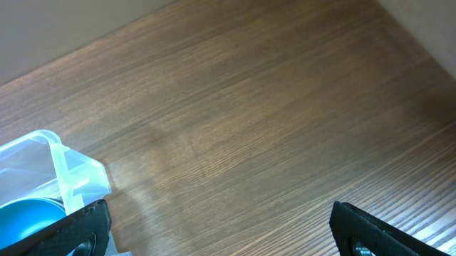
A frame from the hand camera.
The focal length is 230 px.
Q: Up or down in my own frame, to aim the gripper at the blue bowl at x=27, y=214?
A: down
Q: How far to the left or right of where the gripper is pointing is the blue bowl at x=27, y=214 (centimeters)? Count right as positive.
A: -30.8
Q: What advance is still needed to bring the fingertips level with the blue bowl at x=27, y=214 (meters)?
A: 0.192
